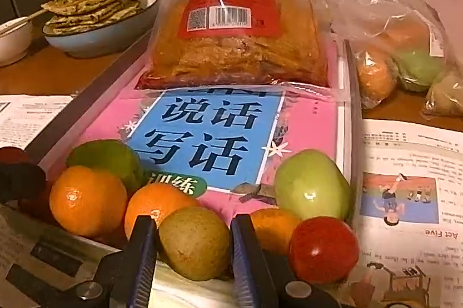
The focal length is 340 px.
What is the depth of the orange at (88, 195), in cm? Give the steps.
Physical size ≈ 3.5 cm
Edge pixels: (81, 236), (93, 168)
Apparent size = √((93 − 81)² + (236 − 168)²) = 69 px
Distance = focal length × physical size / apparent size = 340 × 3.5 / 69 = 17.2 cm
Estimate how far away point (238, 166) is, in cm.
23.1
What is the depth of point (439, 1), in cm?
20.1
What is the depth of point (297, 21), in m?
0.295
